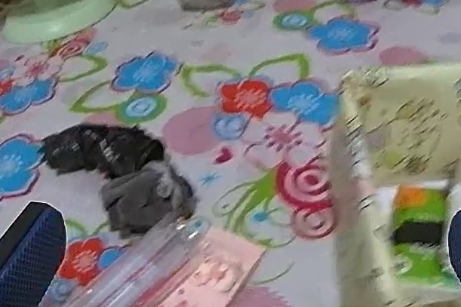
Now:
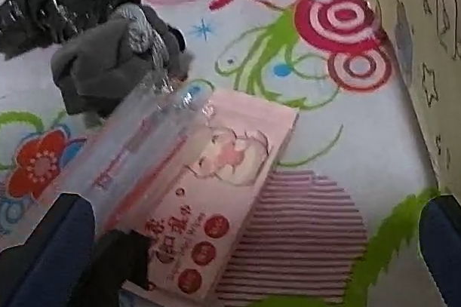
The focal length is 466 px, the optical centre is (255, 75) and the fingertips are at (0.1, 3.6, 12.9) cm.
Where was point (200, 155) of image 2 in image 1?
[196, 270]
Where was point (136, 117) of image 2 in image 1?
[158, 242]
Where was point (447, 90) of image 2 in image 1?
[347, 253]
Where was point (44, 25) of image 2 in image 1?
[93, 158]
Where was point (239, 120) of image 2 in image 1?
[225, 250]
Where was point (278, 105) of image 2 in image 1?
[253, 242]
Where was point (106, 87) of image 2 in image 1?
[140, 218]
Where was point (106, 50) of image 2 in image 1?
[141, 193]
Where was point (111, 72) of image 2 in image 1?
[143, 208]
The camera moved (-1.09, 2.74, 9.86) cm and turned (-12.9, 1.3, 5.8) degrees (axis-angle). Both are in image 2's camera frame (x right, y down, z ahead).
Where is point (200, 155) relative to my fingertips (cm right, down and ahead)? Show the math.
Same point in image 1: (196, 270)
Lens distortion: too large to triangulate
Depth by eye ~ 17.5 cm
Right of the camera = (x - centre x) * depth / focal length = (200 - 255) * 17.5 / 466 = -2.1 cm
Down from the camera = (y - centre y) * depth / focal length = (155 - 75) * 17.5 / 466 = 3.0 cm
From the fingertips = (right, down, depth) - fingertips = (-2.1, 3.0, 17.5) - (0.1, 3.6, 12.9) = (-2.2, -0.6, 4.6) cm
If I closed now, would that point be between the fingertips? no
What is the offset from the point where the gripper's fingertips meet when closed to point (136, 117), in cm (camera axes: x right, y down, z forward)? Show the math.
Same point in image 1: (158, 242)
Lens distortion: too large to triangulate
Depth by eye ~ 16.8 cm
Right of the camera = (x - centre x) * depth / focal length = (136 - 255) * 16.8 / 466 = -4.3 cm
Down from the camera = (y - centre y) * depth / focal length = (117 - 75) * 16.8 / 466 = 1.5 cm
From the fingertips = (right, down, depth) - fingertips = (-4.3, 1.5, 16.8) - (0.1, 3.6, 12.9) = (-4.4, -2.1, 3.9) cm
If I closed now, would that point be between the fingertips? no
